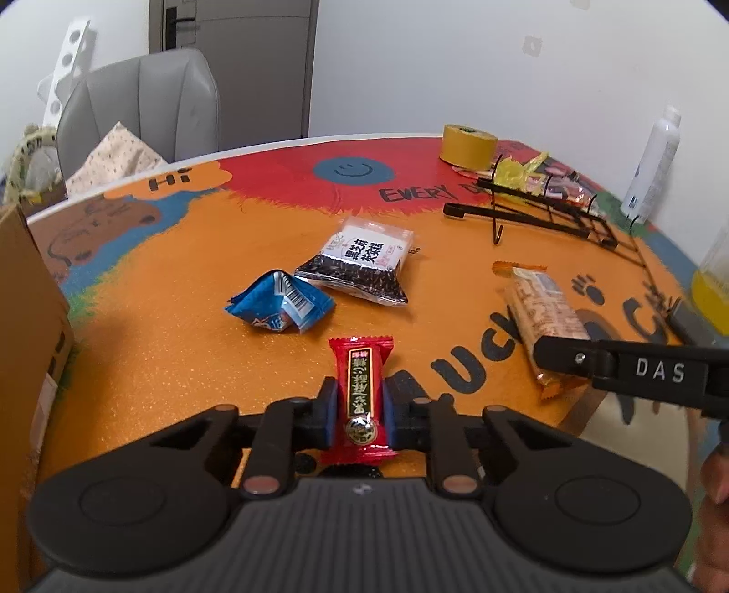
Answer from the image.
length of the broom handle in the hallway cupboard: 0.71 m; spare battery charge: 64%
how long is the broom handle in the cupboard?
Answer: 0.71 m
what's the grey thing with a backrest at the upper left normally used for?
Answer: sitting on
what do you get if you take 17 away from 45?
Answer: 28
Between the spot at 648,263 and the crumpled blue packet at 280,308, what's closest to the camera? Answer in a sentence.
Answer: The nearer one is the crumpled blue packet at 280,308.
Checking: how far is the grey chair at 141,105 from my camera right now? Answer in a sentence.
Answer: The camera is 26.1 in from the grey chair at 141,105.
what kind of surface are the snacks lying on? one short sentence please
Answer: they're on a table painted in bright colours with doodles and lettering.
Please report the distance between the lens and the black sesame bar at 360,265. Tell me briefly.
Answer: Looks like 8.1 in.
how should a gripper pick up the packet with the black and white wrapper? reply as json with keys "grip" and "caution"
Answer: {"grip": "close gently across the middle of the packet", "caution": "don't squeeze hard, the contents could get crushed"}
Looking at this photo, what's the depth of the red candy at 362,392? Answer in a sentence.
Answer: The camera is 5.5 in from the red candy at 362,392.
